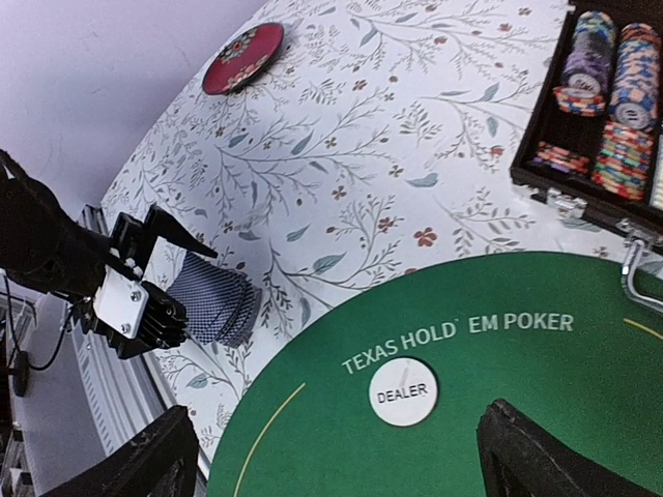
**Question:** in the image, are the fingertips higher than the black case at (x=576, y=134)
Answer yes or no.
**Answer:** No.

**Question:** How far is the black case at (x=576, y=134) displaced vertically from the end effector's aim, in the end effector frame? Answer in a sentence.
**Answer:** Go 73 millimeters up.

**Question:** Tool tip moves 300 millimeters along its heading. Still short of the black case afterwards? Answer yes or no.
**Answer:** no

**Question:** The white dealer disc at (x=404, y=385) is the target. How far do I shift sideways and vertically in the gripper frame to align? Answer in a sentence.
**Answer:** The gripper should go 47 millimeters to the right and 93 millimeters down.

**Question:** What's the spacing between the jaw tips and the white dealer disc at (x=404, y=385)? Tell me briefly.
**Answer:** roughly 143 millimeters

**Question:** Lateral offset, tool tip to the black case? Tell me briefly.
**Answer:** 180 millimeters to the right, approximately.

